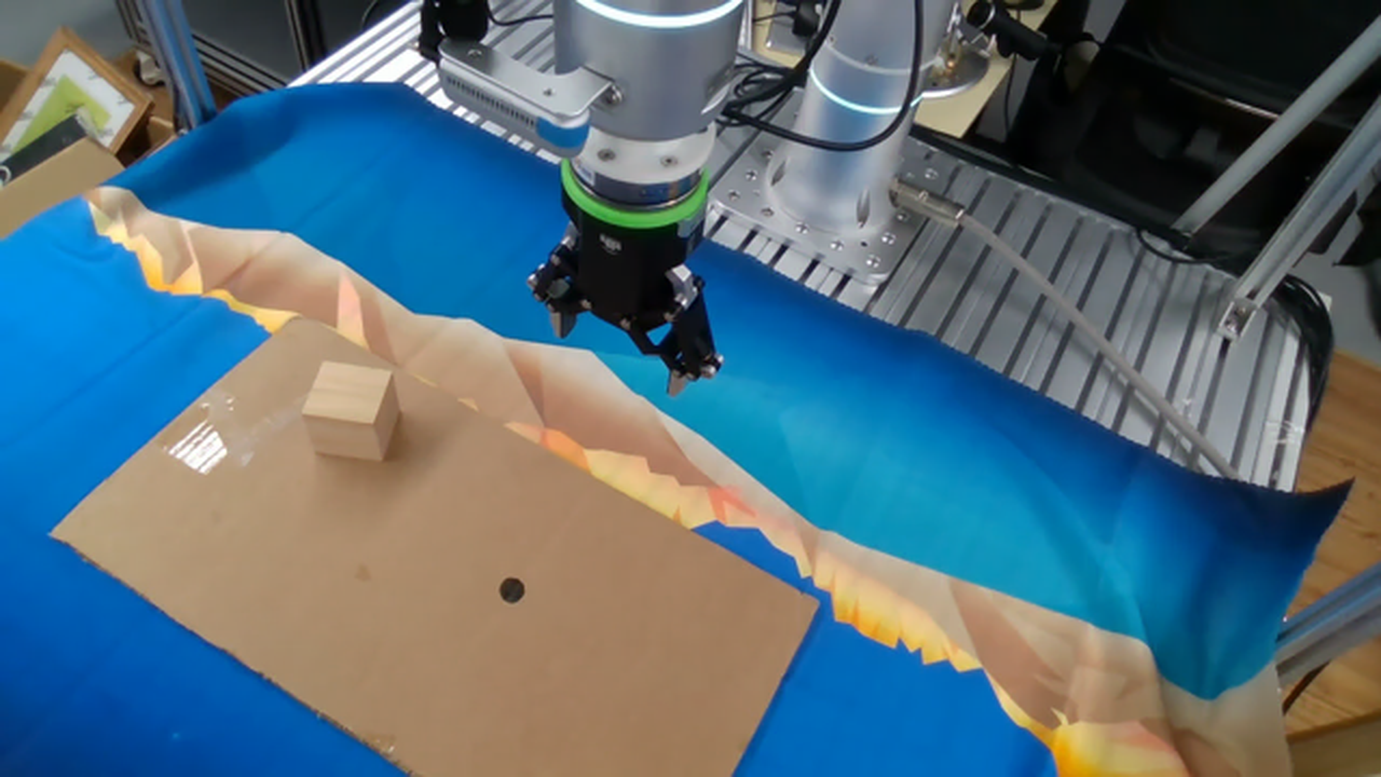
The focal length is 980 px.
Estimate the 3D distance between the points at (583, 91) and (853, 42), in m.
0.538
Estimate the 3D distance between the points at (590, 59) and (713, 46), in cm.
6.2
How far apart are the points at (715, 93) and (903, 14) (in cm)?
49.3
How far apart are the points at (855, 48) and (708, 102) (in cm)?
51.0
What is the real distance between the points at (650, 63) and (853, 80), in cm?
56.5
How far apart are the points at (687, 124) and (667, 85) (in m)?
0.030
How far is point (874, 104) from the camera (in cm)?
101.1
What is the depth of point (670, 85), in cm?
49.7
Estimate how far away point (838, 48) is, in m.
0.987
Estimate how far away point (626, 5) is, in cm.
46.1
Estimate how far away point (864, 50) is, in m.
0.968
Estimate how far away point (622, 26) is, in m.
0.473
